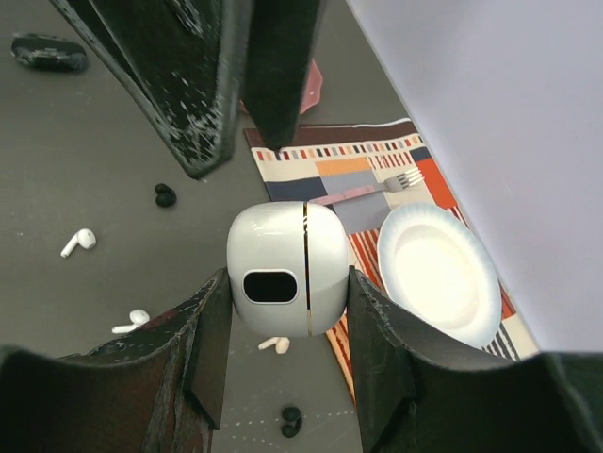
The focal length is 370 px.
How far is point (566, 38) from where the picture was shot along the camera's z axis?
1.611 feet

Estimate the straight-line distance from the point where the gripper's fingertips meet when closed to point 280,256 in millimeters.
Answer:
25

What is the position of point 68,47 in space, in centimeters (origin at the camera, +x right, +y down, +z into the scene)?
(-25.5, -19.9, 40.0)

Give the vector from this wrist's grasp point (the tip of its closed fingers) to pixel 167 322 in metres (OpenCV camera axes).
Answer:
(-0.030, 0.003, -0.057)

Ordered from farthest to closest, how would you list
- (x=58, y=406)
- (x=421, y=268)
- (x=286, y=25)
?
(x=421, y=268) → (x=286, y=25) → (x=58, y=406)

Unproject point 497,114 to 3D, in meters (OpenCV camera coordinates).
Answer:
(0.311, -0.182, 0.582)

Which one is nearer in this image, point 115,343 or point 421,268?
point 115,343

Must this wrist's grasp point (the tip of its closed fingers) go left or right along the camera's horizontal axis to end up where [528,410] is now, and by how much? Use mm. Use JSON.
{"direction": "right", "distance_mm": 28}

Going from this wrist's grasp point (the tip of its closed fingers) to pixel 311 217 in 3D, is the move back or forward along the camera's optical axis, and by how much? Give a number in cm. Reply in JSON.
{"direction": "back", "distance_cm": 1.9}

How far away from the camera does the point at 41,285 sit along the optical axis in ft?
1.043

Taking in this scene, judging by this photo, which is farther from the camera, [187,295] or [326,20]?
[326,20]

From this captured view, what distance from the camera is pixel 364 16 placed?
76.2cm

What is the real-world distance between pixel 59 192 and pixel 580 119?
2.100 ft

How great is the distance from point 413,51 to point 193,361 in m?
0.739

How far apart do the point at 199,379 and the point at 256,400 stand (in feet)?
0.977

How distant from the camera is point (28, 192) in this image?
34.4 centimetres

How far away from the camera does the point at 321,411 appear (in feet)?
1.238

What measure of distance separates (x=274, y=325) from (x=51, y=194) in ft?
1.064

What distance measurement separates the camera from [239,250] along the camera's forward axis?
128 millimetres

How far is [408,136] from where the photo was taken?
2.082ft

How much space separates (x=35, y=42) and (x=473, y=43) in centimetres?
60.5

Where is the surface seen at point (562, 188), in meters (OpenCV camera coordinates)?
(0.377, -0.059, 0.526)

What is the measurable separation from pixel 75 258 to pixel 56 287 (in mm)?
30

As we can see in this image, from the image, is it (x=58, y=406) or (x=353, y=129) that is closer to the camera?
(x=58, y=406)

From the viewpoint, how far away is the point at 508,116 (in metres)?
0.570

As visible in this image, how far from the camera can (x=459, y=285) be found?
1.692 ft

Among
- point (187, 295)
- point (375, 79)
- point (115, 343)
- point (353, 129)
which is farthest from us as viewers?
point (375, 79)
